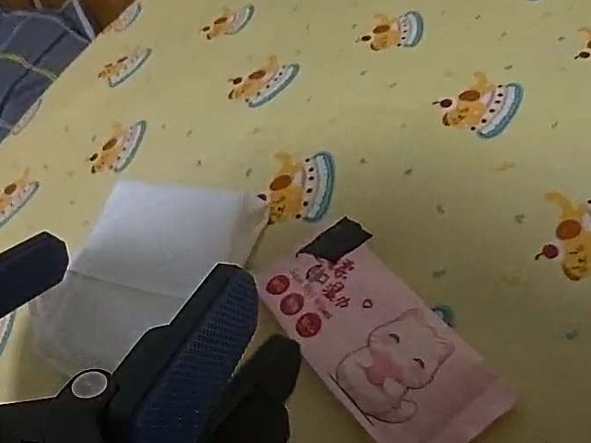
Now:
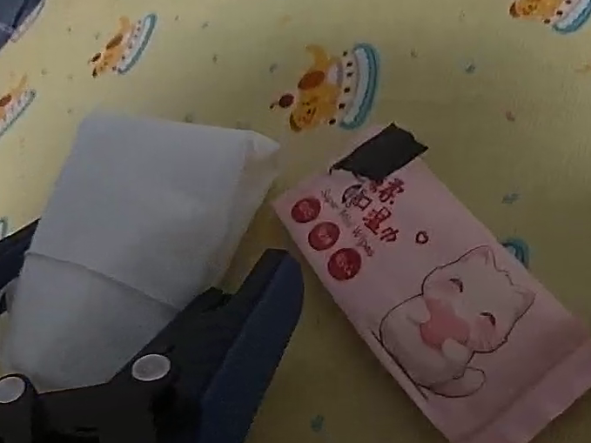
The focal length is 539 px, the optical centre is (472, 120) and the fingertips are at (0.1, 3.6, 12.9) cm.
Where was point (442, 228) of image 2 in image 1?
[383, 296]
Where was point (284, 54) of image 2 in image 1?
[257, 160]
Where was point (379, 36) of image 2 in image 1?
[335, 145]
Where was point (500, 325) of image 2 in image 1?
[427, 367]
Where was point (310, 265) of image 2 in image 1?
[281, 327]
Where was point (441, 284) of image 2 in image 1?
[382, 338]
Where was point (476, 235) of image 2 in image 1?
[409, 301]
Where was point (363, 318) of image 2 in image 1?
[322, 365]
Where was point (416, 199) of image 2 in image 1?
[363, 275]
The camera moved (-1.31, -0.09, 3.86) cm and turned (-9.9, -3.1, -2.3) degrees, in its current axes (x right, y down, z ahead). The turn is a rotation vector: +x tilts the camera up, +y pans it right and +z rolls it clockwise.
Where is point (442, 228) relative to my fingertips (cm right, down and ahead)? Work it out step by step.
Match in image 1: (383, 296)
Lens distortion: too large to triangulate
Depth by eye ≈ 12.7 cm
Right of the camera = (x - centre x) × depth / focal length = (442 - 472) × 12.7 / 539 = -0.7 cm
Down from the camera = (y - centre y) × depth / focal length = (228 - 120) × 12.7 / 539 = 2.5 cm
From the fingertips = (right, down, depth) - fingertips = (-0.7, 2.5, 12.7) - (0.1, 3.6, 12.9) = (-0.8, -1.1, -0.2) cm
Between the fingers? maybe
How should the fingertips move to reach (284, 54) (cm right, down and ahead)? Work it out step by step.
Match in image 1: (257, 160)
Lens distortion: too large to triangulate
Depth by eye ≈ 18.6 cm
Right of the camera ≈ -6.8 cm
Down from the camera ≈ -2.4 cm
From the fingertips = (right, down, depth) - fingertips = (-6.8, -2.4, 18.6) - (0.1, 3.6, 12.9) = (-6.9, -6.0, 5.7) cm
Between the fingers? no
